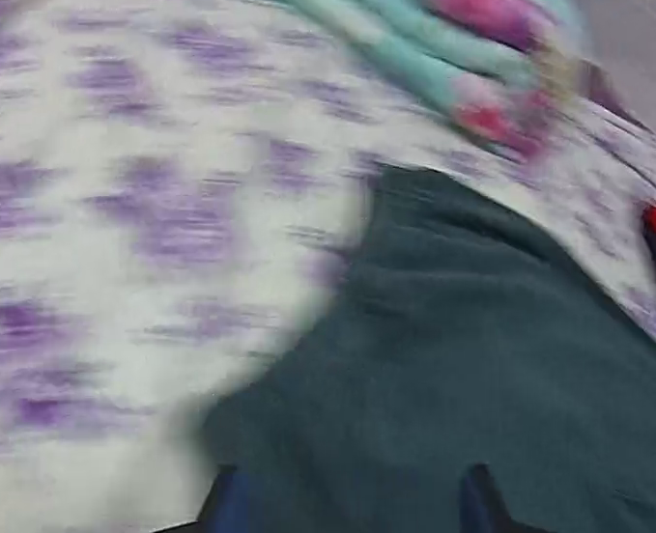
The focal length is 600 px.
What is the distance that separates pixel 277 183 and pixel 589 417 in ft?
0.653

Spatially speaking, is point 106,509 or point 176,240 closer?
point 106,509

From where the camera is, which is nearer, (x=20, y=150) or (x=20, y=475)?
(x=20, y=475)

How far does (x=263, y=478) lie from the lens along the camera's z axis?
168mm

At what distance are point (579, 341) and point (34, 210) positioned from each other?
0.286 m

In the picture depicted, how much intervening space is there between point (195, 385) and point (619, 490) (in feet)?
0.693

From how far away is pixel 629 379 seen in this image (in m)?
0.329

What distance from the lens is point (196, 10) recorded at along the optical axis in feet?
1.260

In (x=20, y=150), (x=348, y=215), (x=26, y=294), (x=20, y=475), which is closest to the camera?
(x=20, y=475)

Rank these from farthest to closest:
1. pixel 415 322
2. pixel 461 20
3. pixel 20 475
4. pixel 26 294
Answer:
1. pixel 461 20
2. pixel 415 322
3. pixel 26 294
4. pixel 20 475

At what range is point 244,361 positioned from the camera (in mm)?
202

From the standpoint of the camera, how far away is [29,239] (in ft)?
0.620

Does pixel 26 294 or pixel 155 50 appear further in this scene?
pixel 155 50

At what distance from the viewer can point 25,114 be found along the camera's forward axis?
0.231m

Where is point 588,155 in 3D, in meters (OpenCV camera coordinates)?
(0.308, -0.138, 0.655)

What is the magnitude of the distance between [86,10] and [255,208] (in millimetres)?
181

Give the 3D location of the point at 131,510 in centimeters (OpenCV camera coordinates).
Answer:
(-5.3, 6.4, 14.4)

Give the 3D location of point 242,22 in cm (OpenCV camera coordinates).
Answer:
(-6.2, -17.7, 40.2)

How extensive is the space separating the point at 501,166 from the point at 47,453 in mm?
393

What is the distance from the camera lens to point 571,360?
0.303 meters

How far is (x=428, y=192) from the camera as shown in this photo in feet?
1.086

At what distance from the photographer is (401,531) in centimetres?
17.4

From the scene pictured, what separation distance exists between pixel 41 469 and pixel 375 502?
0.102 metres
